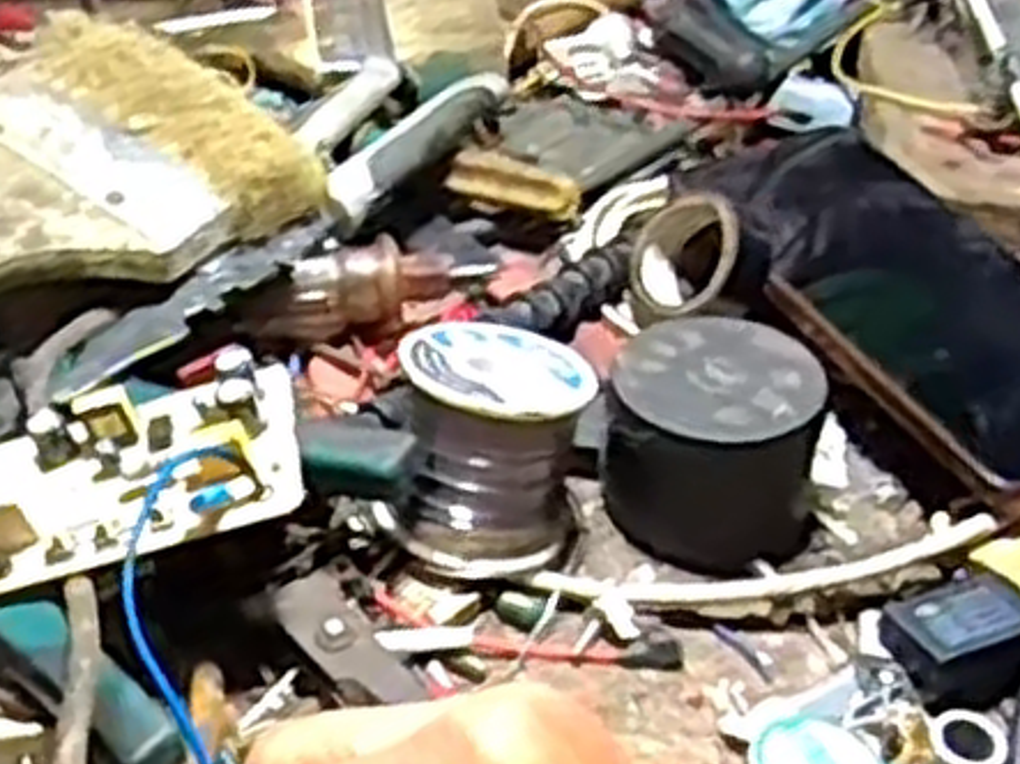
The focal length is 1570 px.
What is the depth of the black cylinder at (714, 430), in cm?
43.9
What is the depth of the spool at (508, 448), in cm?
42.8
